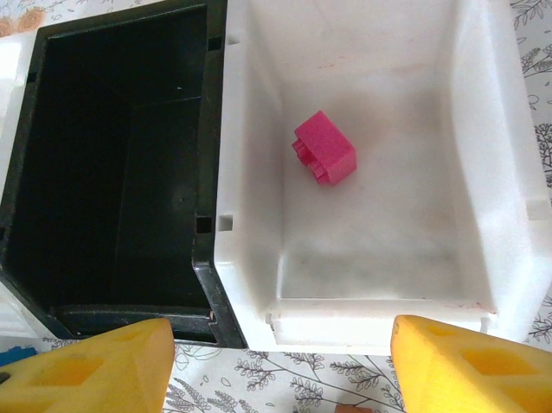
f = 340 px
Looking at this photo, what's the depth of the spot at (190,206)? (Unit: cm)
approx. 23.1cm

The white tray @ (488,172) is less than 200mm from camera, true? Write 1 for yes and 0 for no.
1

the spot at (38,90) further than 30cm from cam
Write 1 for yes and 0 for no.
0

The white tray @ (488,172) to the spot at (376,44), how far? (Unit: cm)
approx. 10.6cm

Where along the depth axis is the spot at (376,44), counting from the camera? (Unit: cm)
approx. 20.3cm

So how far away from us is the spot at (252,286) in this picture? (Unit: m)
approx. 0.148m

